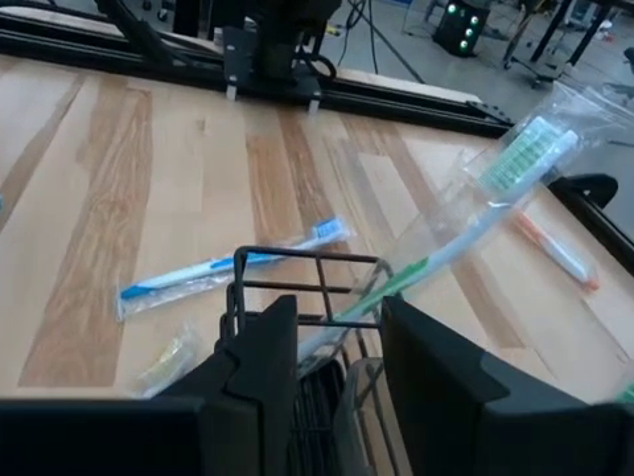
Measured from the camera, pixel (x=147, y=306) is 26.9 centimeters away.
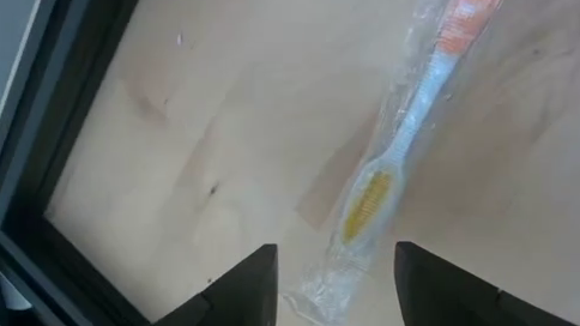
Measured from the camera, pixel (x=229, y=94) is 13.8 centimeters away.
